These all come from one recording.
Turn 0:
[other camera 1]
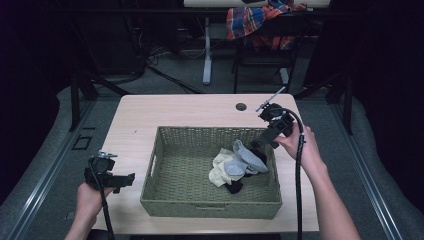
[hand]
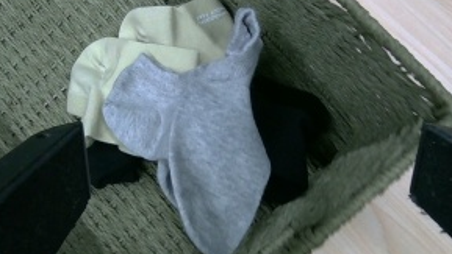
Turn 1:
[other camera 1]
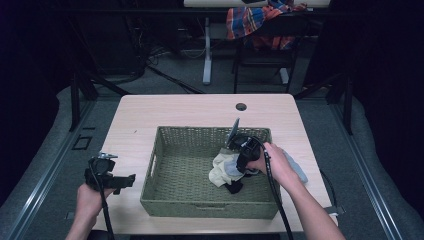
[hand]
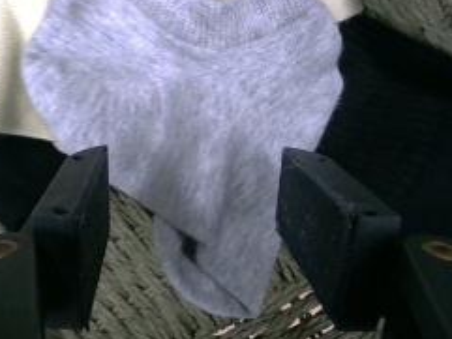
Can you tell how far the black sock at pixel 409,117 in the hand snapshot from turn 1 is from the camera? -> 0.138 m
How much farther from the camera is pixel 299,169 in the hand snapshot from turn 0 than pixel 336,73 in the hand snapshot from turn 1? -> 0.080 m
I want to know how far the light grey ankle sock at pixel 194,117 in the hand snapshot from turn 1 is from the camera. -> 0.096 m
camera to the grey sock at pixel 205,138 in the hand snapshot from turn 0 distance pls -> 0.214 m
